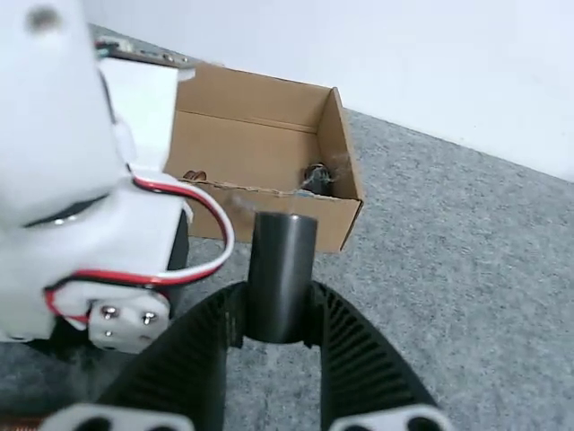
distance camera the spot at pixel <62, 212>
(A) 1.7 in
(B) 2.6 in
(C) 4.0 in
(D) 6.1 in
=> (C) 4.0 in
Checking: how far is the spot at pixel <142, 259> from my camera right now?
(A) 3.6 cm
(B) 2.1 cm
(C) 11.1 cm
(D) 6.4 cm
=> (C) 11.1 cm
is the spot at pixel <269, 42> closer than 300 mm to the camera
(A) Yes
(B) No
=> (B) No
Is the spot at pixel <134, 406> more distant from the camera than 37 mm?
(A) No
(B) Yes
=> (B) Yes
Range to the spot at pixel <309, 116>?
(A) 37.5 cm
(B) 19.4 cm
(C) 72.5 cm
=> (A) 37.5 cm
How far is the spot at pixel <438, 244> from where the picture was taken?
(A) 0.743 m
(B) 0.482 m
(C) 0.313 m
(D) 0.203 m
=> (C) 0.313 m
